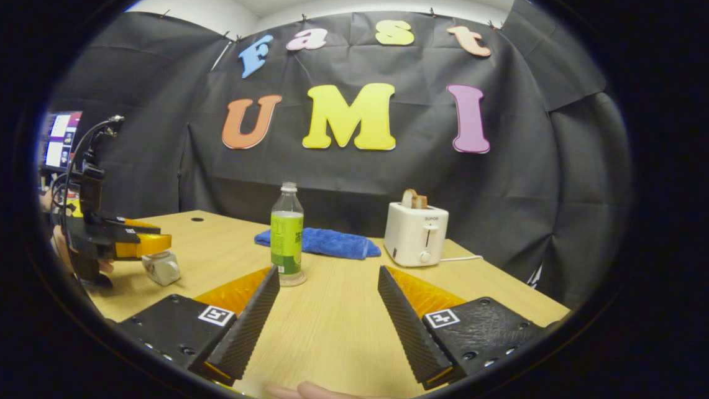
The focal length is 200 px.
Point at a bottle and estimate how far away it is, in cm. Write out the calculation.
Position in the image: (286, 233)
Edge pixels: (270, 235), (302, 234)
Size in pixels = sqrt((302 - 270)^2 + (235 - 234)^2) = 32 px
Physical size: about 5.9 cm
Depth = focal length * physical size / size in pixels = 200 * 5.9 / 32 = 36.9 cm
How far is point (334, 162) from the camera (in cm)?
73.6
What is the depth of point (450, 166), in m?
0.604
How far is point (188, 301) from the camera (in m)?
0.062
